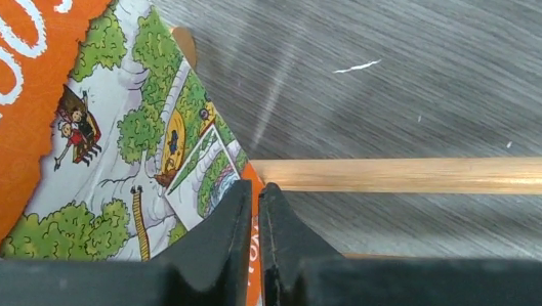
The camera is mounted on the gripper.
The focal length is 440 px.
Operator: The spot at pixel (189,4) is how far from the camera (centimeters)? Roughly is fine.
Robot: The depth is 27 cm.
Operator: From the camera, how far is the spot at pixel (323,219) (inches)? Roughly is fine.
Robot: Its depth is about 10 in.
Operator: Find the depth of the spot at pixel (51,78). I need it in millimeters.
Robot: 107 mm.
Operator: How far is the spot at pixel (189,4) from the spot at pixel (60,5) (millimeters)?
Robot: They're about 170 mm apart.
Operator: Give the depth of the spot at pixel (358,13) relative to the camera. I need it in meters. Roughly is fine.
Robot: 0.23 m or so.
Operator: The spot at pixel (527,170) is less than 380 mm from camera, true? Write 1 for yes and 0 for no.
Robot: 1
